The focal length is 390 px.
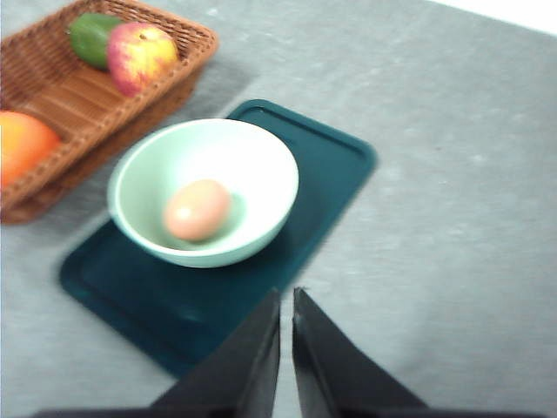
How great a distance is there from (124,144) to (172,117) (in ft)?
0.20

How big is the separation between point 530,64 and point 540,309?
1.108ft

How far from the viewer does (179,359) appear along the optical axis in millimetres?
270

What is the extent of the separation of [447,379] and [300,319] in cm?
21.6

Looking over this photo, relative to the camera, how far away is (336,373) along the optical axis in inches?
3.04

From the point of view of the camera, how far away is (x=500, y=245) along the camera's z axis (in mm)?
334

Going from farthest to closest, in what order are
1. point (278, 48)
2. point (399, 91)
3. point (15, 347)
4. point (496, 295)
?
point (278, 48) → point (399, 91) → point (496, 295) → point (15, 347)

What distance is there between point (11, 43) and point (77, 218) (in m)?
0.21

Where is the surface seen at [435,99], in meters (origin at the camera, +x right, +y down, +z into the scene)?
(0.169, -0.122, 0.447)

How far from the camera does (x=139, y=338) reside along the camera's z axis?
0.912 ft

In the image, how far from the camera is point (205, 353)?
27.4 cm

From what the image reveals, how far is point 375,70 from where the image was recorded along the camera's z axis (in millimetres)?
480

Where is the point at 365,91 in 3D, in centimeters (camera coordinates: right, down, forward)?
(9.1, -13.4, 45.5)

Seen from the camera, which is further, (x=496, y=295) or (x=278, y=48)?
(x=278, y=48)

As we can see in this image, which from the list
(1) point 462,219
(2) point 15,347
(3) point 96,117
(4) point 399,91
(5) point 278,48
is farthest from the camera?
(5) point 278,48

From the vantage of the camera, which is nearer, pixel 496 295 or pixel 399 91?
pixel 496 295

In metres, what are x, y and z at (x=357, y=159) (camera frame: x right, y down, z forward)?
(0.070, -0.047, 0.385)

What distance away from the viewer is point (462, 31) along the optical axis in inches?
20.98

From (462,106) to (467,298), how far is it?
23.4 cm

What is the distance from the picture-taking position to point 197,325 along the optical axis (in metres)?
0.29

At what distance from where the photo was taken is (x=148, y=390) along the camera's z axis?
263 mm

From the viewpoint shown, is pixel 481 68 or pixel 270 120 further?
pixel 481 68

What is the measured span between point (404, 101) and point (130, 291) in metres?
0.34
